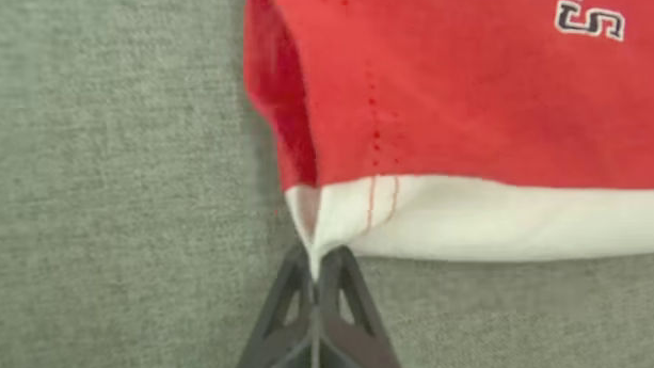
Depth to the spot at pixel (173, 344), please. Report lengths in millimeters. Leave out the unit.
89
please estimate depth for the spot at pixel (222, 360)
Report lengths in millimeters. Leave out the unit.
91
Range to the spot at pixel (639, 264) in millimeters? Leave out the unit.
129
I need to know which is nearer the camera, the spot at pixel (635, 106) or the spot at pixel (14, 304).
spot at pixel (14, 304)
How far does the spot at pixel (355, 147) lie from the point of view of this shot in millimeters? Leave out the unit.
93
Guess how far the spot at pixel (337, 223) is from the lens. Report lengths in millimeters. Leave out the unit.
94
